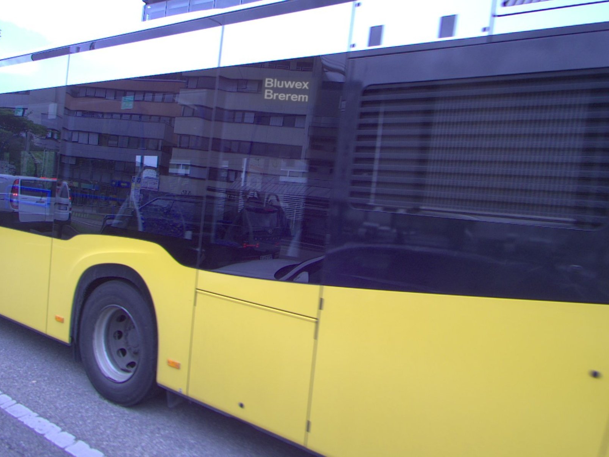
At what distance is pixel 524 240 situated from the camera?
64.4 inches

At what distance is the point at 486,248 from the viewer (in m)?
1.67

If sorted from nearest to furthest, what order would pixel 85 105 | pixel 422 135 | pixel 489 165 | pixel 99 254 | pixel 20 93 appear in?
pixel 489 165 < pixel 422 135 < pixel 99 254 < pixel 85 105 < pixel 20 93

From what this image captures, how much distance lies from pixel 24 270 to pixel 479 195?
3830mm

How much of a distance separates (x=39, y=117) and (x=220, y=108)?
153 inches

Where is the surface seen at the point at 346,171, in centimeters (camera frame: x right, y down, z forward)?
(22, -28, 195)

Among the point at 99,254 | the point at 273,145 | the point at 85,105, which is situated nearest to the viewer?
the point at 99,254

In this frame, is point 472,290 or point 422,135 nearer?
point 472,290

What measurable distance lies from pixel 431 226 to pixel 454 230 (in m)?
0.11

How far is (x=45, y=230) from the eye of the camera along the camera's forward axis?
3.20 metres

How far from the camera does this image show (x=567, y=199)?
5.40ft

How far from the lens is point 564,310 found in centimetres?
156

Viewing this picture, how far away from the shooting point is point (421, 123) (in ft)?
6.47

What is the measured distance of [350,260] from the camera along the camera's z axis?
1989mm

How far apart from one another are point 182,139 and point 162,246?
3.04 metres

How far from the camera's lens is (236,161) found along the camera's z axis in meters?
5.30

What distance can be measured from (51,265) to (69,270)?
0.27 meters

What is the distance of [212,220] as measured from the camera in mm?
2453

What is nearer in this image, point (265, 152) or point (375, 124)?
point (375, 124)

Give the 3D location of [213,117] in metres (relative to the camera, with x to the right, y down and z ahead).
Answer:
(-0.56, -0.66, 2.31)

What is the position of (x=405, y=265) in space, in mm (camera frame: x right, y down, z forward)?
(494, 175, 1852)

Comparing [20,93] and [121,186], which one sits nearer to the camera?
[20,93]

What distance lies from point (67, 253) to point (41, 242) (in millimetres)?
399
